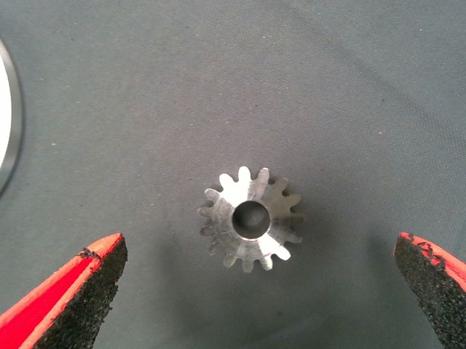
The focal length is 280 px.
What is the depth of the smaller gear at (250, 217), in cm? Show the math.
Actual size ≈ 3.7 cm
Opposite edges: (245, 167), (255, 259)
Size in pixels = sqrt((255 - 245)^2 + (259 - 167)^2) = 93 px
Depth = focal length * actual size / size in pixels = 280 * 3.7 / 93 = 11.1 cm
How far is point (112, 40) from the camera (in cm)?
13.3
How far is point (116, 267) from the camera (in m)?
0.088
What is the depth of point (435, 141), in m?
0.131
